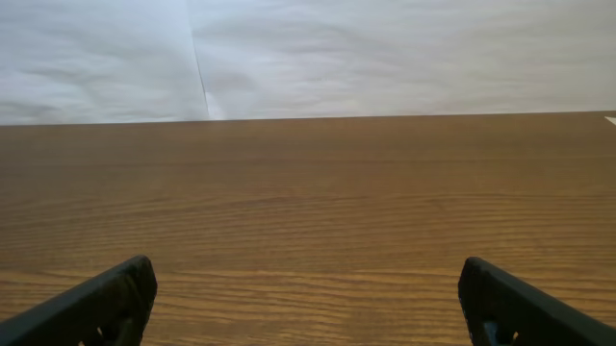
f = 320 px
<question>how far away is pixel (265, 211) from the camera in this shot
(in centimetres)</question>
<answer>Approx. 39.3 centimeters.</answer>
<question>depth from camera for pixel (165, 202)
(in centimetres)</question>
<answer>Approx. 41.8 centimeters.</answer>
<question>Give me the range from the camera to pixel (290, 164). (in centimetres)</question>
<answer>Approx. 48.5 centimeters.</answer>
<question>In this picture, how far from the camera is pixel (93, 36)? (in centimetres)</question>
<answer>Approx. 56.6 centimeters.</answer>
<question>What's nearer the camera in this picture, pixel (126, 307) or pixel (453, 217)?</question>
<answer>Pixel (126, 307).</answer>
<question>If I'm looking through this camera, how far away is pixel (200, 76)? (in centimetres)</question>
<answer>Approx. 59.8 centimeters.</answer>
